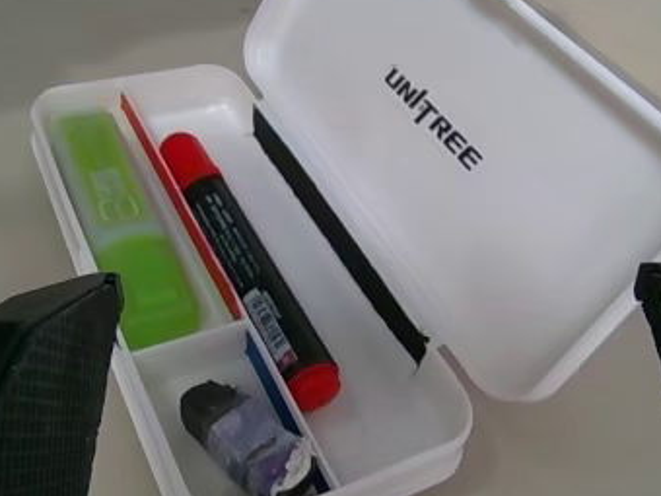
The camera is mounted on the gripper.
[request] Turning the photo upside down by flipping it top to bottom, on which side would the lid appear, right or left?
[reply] right
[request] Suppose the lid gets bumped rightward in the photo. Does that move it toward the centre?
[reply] no
